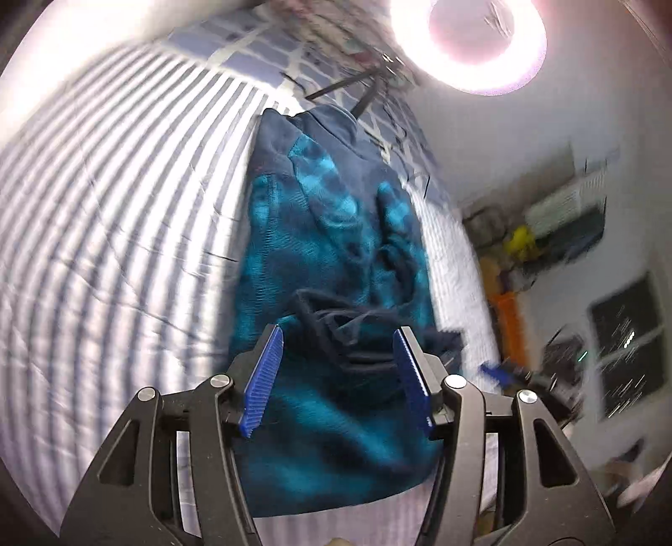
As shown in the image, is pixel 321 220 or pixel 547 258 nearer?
pixel 321 220

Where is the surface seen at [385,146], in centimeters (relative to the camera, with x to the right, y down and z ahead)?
(13.7, -33.1, 64.7)

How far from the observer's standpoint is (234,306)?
201 millimetres

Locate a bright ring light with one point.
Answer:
(470, 38)

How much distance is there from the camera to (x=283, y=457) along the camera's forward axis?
0.148m

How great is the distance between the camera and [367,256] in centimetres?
26.8

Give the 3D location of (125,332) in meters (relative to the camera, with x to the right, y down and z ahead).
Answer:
(-0.146, 0.045, 0.131)

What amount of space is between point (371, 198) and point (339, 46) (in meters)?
0.725

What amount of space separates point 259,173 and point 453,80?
0.401 meters

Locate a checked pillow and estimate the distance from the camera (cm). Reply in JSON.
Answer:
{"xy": [269, 55], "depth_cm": 43.5}

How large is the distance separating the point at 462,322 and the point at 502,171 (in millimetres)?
1892

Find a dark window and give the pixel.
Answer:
(630, 340)

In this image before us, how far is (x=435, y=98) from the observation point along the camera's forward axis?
4.110ft

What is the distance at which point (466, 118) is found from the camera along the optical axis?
1.356 m

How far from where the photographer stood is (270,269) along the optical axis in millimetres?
203

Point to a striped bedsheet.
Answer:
(109,219)

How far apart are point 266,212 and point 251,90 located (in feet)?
0.853

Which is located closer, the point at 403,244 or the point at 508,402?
the point at 508,402

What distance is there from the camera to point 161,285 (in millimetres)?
163

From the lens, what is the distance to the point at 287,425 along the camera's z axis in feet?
0.529

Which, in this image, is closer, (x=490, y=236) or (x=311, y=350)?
(x=311, y=350)
